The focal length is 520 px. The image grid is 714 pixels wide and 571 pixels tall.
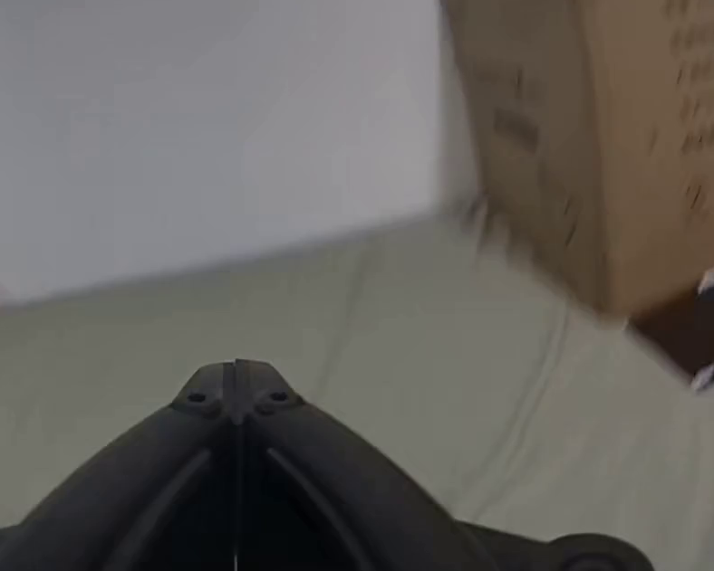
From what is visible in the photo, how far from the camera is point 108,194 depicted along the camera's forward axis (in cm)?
114.3

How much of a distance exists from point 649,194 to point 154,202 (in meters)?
1.036

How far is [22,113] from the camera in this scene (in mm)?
1034

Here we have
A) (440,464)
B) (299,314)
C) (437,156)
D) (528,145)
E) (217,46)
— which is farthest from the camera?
(437,156)

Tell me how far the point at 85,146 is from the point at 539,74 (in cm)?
101.7

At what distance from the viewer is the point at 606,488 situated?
0.452 meters

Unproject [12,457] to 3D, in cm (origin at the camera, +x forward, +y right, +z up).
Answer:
(62.1, -47.5, -28.4)

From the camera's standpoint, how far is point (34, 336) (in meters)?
1.015

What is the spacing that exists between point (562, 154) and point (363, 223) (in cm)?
60.2

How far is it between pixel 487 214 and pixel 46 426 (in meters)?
0.954

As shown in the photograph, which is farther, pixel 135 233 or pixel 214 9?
pixel 135 233

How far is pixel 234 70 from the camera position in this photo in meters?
1.050

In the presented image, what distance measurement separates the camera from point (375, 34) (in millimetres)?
1047

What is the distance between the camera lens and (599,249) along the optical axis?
657 mm

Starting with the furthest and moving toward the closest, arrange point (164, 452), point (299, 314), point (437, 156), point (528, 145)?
1. point (437, 156)
2. point (299, 314)
3. point (528, 145)
4. point (164, 452)

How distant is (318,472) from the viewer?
0.261 ft

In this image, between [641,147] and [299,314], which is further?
[299,314]

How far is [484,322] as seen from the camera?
76.6cm

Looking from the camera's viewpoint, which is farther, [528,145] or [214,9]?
[214,9]

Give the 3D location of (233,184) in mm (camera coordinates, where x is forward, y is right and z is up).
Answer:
(1159, -287, 235)

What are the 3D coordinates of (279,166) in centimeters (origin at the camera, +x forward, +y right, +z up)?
(115.1, -17.6, 27.4)

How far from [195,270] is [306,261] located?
0.303m

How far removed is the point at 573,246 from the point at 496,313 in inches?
5.92
